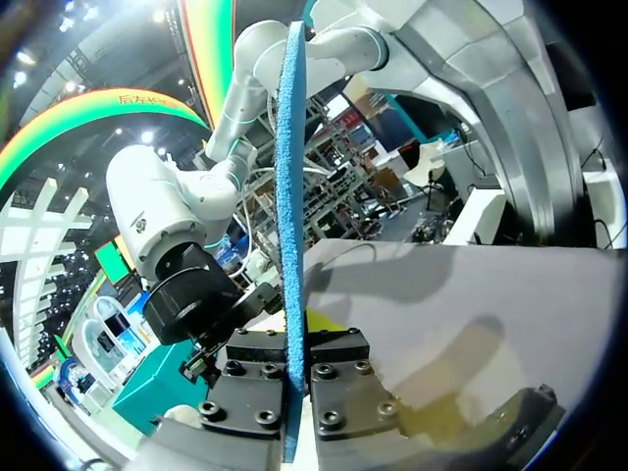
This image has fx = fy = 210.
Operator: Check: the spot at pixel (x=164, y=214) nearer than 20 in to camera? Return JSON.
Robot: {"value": true}
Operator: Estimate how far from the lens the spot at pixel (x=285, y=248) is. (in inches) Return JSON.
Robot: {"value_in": 2.7}
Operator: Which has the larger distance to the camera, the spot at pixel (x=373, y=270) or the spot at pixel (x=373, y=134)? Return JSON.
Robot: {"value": "spot at pixel (x=373, y=134)"}
